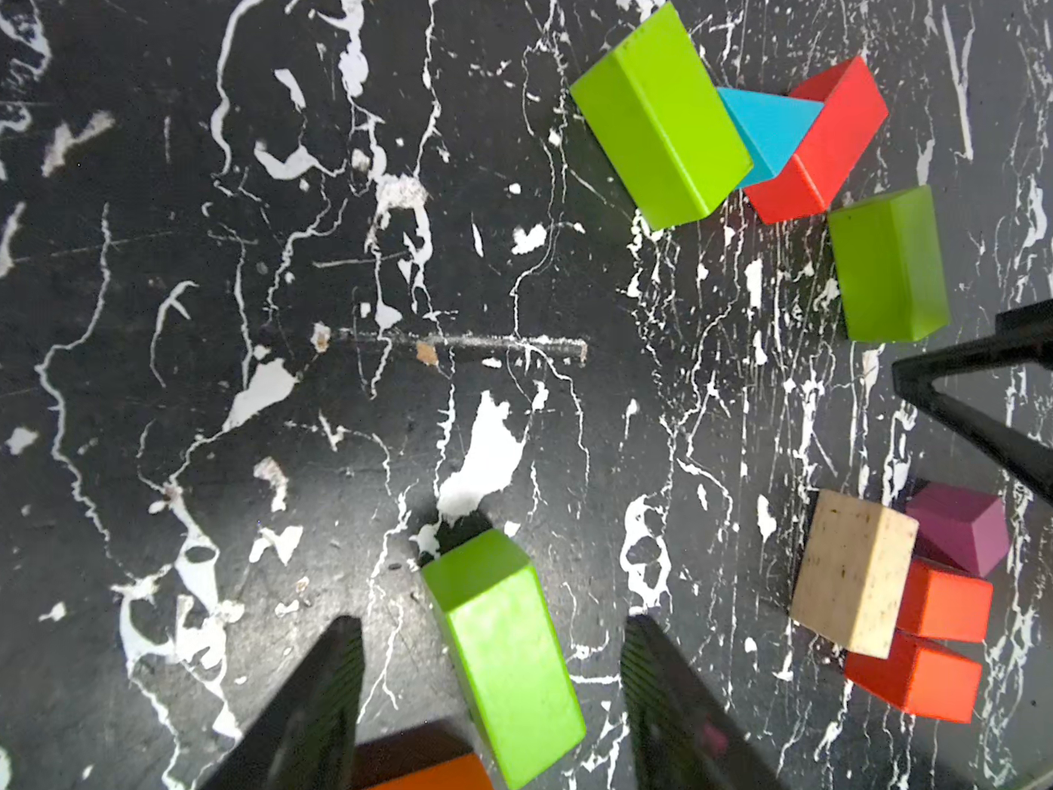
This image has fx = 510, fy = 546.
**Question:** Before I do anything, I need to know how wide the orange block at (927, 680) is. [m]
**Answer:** 0.031

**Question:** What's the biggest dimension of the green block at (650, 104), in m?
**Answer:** 0.058

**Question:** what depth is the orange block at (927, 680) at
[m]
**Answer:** 0.231

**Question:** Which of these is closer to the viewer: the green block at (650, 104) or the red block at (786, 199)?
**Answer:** green block

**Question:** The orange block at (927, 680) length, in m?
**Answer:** 0.062

